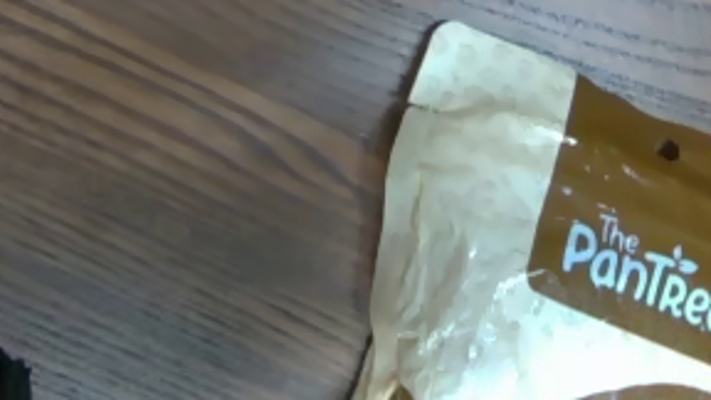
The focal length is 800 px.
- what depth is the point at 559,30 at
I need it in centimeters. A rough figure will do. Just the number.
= 23
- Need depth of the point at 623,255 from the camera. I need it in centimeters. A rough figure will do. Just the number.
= 22
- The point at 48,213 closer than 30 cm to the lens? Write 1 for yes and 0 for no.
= 1
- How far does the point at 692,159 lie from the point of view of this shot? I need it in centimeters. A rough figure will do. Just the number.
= 23
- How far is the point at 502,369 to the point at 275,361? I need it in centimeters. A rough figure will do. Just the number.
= 7
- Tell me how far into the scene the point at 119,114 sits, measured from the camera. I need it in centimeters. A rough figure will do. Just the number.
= 23
